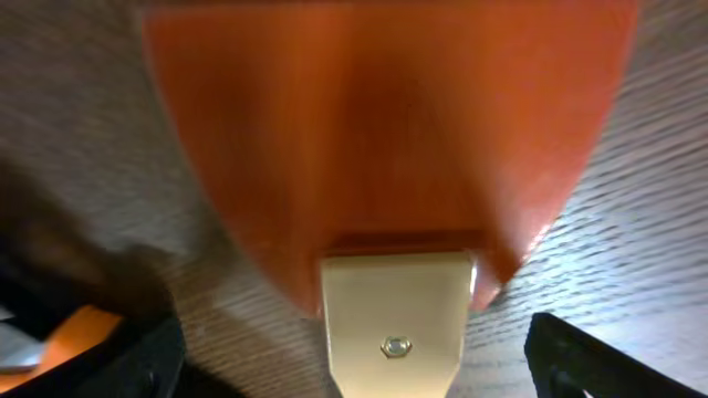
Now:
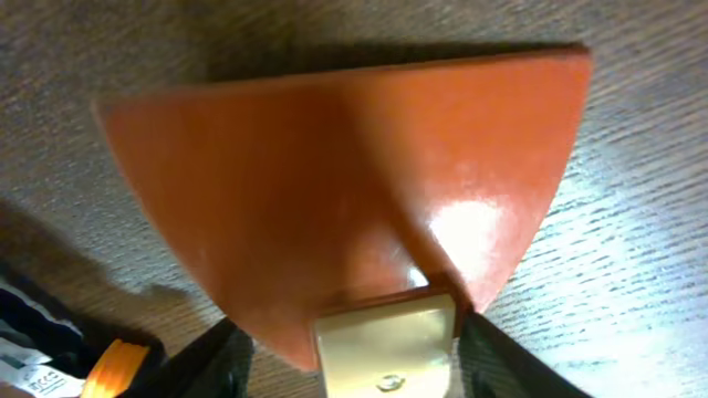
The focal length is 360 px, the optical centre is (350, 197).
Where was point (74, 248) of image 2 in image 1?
[50, 196]
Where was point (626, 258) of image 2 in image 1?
[634, 229]
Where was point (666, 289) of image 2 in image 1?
[676, 266]
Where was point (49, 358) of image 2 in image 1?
[11, 315]
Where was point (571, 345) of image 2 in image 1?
hidden
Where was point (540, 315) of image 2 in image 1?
[544, 293]
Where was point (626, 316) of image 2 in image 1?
[634, 297]
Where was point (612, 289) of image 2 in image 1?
[619, 264]
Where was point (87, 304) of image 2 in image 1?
[59, 264]
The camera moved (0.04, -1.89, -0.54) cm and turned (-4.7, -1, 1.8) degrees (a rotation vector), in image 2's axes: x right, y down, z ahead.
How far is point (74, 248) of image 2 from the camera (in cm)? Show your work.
Match in image 1: (50, 196)
Lens distortion: small
Without the rotation = (50, 196) rotated by (4.7, 1, -1.8) degrees = (59, 176)
Shift in y = 176 - 248 = -72 px
Pixels from centre = 176 - 197 = -21 px
Depth = (focal length * move down - pixels from centre * move ahead) / shift = (360 * (-1.89) - (-21) * (-0.54)) / (-72) = (-680.4 - 11.34) / (-72) = -691.74 / (-72) = 9.6 cm
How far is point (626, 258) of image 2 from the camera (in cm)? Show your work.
Match in image 1: (634, 229)
Lens distortion: small
Without the rotation = (634, 229) rotated by (4.7, 1, -1.8) degrees = (644, 191)
Shift in y = 191 - 258 = -67 px
Pixels from centre = 191 - 197 = -6 px
Depth = (focal length * move down - pixels from centre * move ahead) / shift = (360 * (-1.89) - (-6) * (-0.54)) / (-67) = (-680.4 - 3.24) / (-67) = -683.64 / (-67) = 10.2 cm
